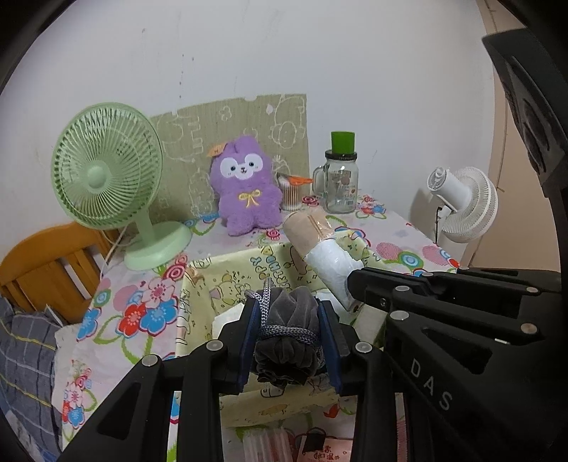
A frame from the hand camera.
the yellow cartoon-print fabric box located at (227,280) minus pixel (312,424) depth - 0.077 meters
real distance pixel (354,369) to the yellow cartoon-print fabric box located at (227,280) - 0.191 meters
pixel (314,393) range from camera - 0.116 meters
